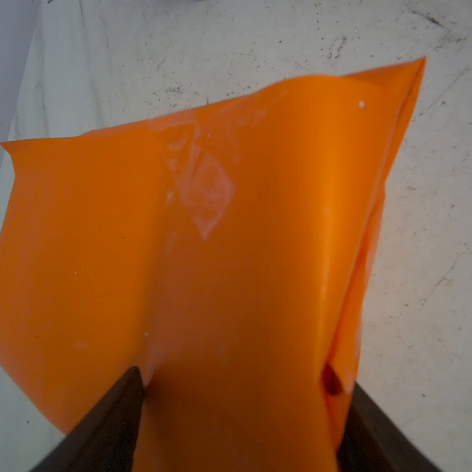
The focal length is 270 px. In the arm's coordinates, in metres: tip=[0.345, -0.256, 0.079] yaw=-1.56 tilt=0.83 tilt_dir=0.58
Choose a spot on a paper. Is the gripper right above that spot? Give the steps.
Paper: pixel (194, 246)
Spot straight below the gripper: (235, 386)
Offset right in the image ≈ -0.002 m
Offset up in the image ≈ 0.044 m
Image right, in the arm's axes = (cos(yaw), sin(yaw)) = (cos(-1.56), sin(-1.56)) = (0.011, -1.000)
Image up, in the arm's axes = (-sin(yaw), cos(yaw)) = (1.000, 0.011)
Move = offset right × image right + offset up × image up = -0.002 × (0.011, -1.000) + 0.044 × (1.000, 0.011) = (0.044, 0.002) m
New position = tip + move = (0.345, -0.256) + (0.044, 0.002) = (0.389, -0.254) m
Length of the move = √(0.044² + 0.002²) = 0.044 m
Lined up (within 0.02 m)? 0.044 ≥ 0.02, so no
